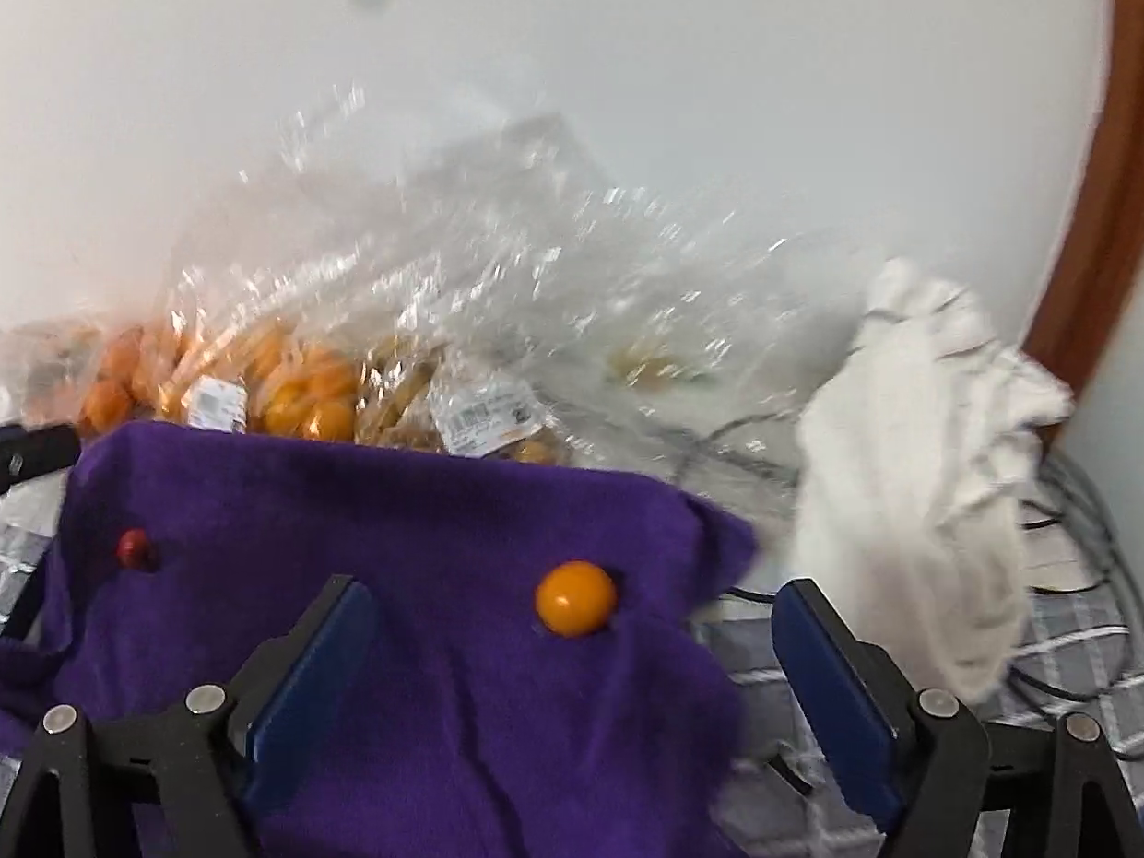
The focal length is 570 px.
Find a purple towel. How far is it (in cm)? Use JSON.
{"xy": [506, 792], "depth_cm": 18.6}
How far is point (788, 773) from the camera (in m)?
0.19
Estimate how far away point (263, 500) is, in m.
0.28
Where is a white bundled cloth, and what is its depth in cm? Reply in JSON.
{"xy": [921, 450], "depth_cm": 21.3}
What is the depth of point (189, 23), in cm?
24.3
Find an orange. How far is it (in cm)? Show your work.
Position in the image: (578, 595)
Endpoints: (536, 599), (617, 599)
Span in pixels = 617 - 536 = 81 px
Physical span ≈ 3.4 cm
Depth = focal length · physical span / span in pixels = 570 · 3.4 / 81 = 23.9 cm
